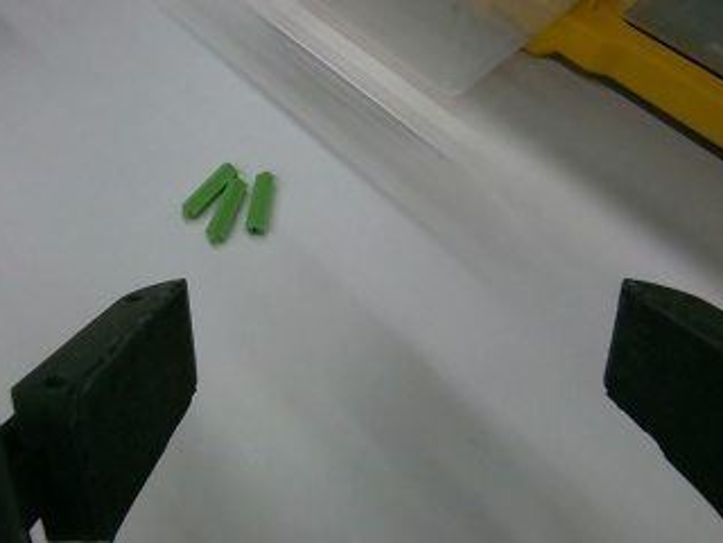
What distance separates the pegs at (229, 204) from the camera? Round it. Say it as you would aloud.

Seven inches

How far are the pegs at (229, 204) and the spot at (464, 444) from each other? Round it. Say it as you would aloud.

Four inches

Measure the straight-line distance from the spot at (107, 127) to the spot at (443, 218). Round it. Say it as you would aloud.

Five inches

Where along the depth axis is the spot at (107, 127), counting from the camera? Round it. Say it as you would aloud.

Eight inches

